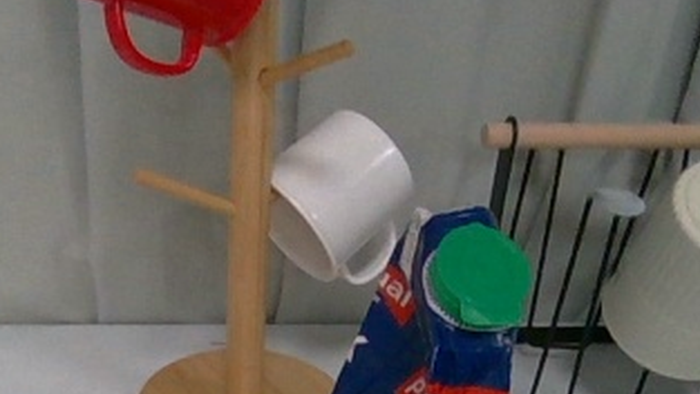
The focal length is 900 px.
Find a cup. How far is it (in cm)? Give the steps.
Pixel: (343, 184)
Opposite edges: (311, 276), (364, 117)
Size in the image = sqrt((364 - 311)**2 + (276 - 117)**2) = 168 px
True size ~ 9.0 cm
Depth = focal length * true size / size in the image = 900 * 9.0 / 168 = 48.2 cm
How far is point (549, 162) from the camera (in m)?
0.54
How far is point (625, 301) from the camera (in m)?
0.48
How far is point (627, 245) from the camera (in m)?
0.51
